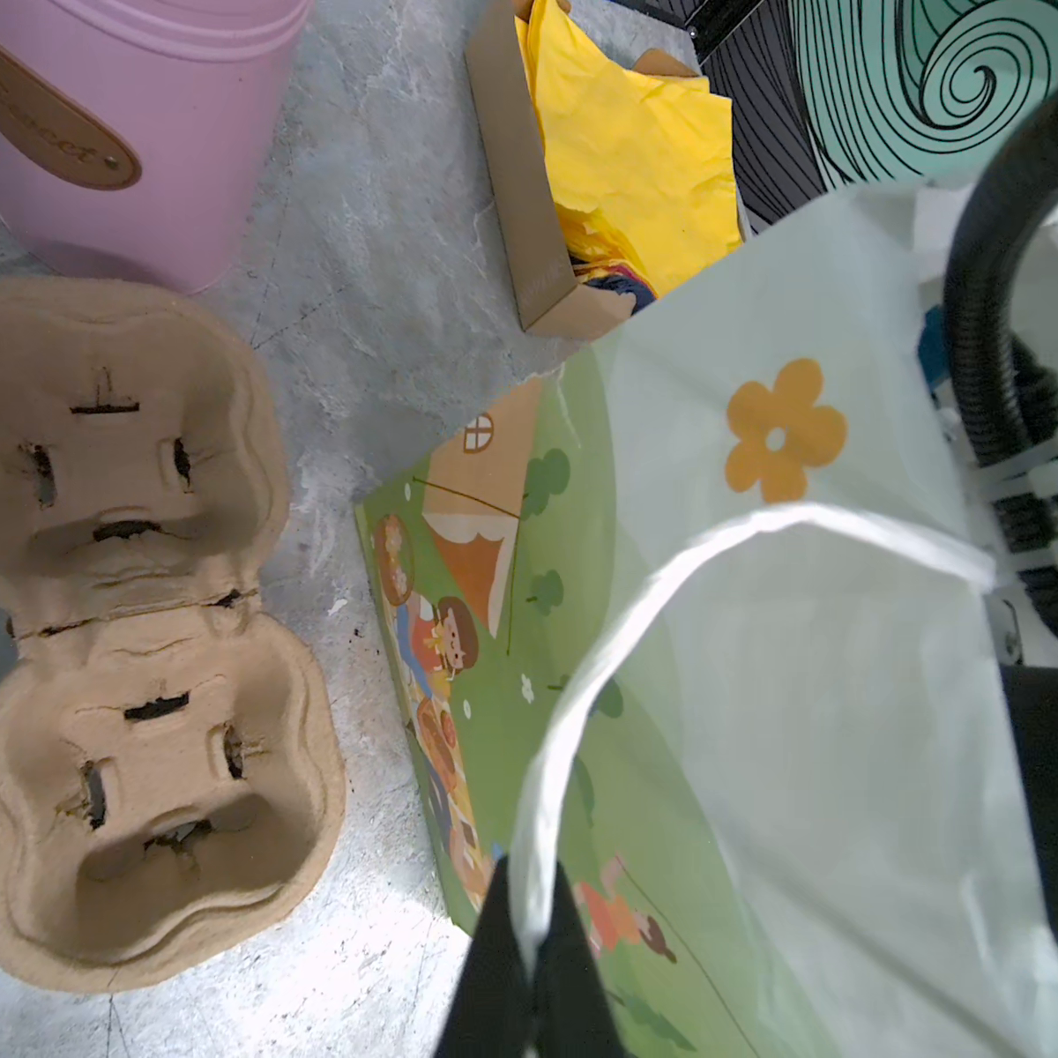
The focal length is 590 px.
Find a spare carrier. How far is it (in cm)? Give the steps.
Position in the image: (115, 631)
Endpoints: (68, 279), (179, 972)
Size in the image = √((179 - 68)² + (972 - 279)²) = 702 px
Real size ≈ 21.4 cm
Depth = focal length · real size / size in the image = 590 · 21.4 / 702 = 18.0 cm
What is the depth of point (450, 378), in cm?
37.1
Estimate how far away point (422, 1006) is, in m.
0.292
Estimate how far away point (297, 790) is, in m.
0.225
